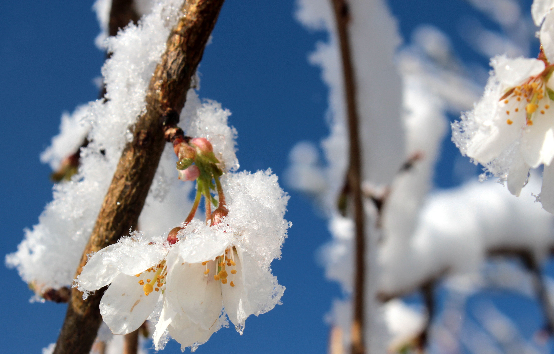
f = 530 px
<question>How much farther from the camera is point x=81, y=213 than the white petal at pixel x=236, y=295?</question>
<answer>2.8 centimetres.</answer>
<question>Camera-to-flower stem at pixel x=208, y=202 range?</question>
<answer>9.4 centimetres.</answer>
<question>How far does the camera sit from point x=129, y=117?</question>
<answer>10.6 centimetres.</answer>
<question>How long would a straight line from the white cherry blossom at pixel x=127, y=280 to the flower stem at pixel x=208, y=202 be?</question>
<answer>2.0 centimetres.</answer>
